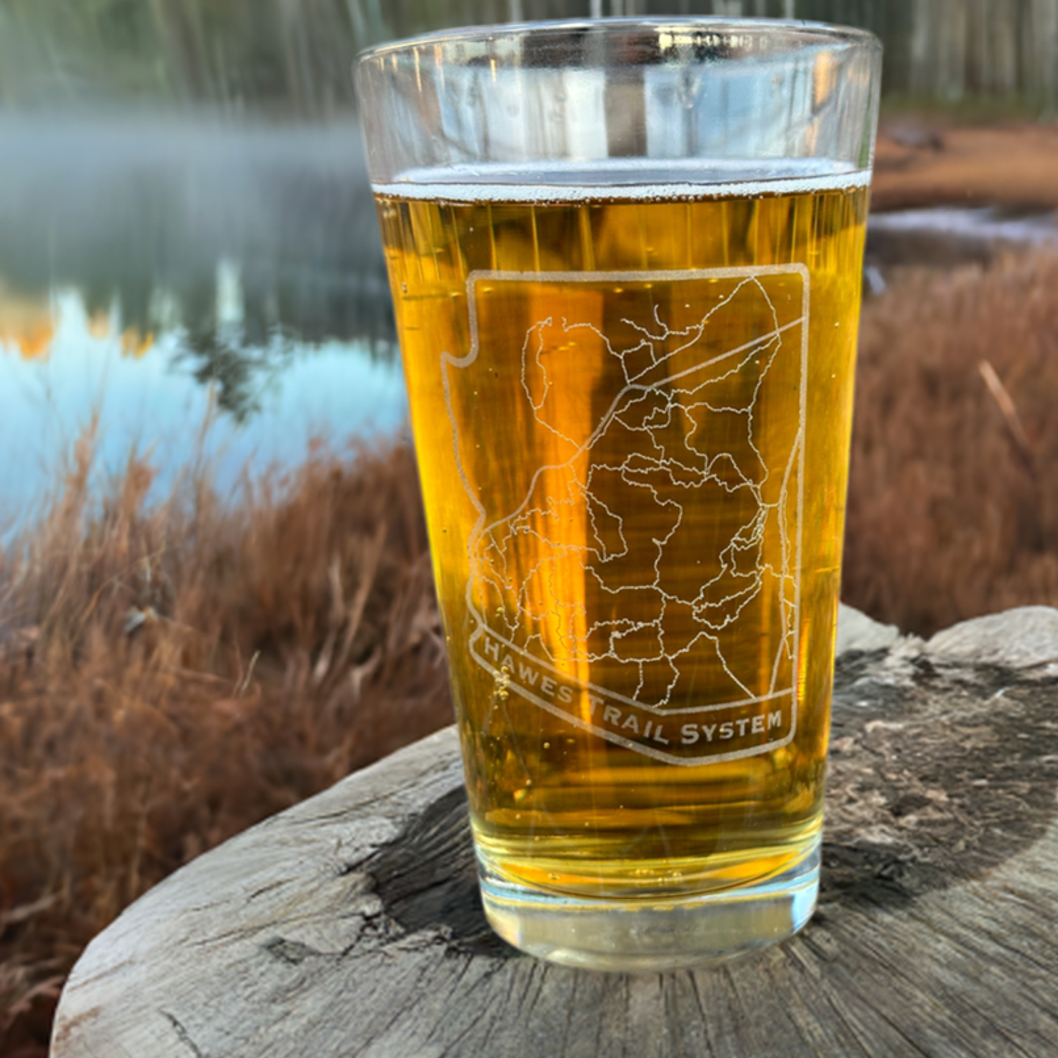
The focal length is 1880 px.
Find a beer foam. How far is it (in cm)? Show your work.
Position in the image: (623, 179)
Edge pixels: (377, 187), (866, 175)
Apparent size = √((866 - 377)² + (187 - 175)²) = 489 px
Actual size ≈ 8.0 cm
Distance from the camera = focal length · actual size / apparent size = 1880 · 8.0 / 489 = 30.8 cm
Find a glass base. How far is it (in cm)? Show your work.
Position in the image: (653, 921)
Edge pixels: (492, 927), (812, 911)
Apparent size = √((812 - 492)² + (927 - 911)²) = 320 px
Actual size ≈ 5.8 cm
Distance from the camera = focal length · actual size / apparent size = 1880 · 5.8 / 320 = 34.1 cm
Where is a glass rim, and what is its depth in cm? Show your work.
Position in the image: (634, 23)
Edge pixels: (359, 51), (879, 40)
Apparent size = √((879 - 359)² + (51 - 40)²) = 520 px
Actual size ≈ 8.5 cm
Distance from the camera = focal length · actual size / apparent size = 1880 · 8.5 / 520 = 30.7 cm
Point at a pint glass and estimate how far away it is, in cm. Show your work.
Position in the image: (632, 451)
Edge pixels: (611, 20), (652, 962)
Apparent size = √((652 - 611)² + (962 - 20)²) = 943 px
Actual size ≈ 15.9 cm
Distance from the camera = focal length · actual size / apparent size = 1880 · 15.9 / 943 = 31.7 cm
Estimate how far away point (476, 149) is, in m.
0.310
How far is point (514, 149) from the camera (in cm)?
30.8
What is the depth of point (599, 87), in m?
0.307
